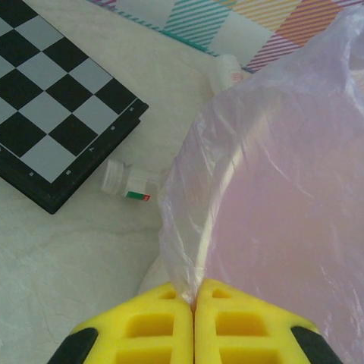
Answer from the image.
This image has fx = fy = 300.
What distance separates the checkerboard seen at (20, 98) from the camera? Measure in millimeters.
335 millimeters
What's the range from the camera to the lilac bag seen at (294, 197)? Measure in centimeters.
17 centimeters
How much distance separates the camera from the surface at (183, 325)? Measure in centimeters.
6 centimeters
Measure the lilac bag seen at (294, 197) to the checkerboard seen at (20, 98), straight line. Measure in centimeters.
31 centimeters
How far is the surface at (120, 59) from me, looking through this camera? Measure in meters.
0.46 meters
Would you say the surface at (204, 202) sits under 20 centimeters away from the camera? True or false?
true
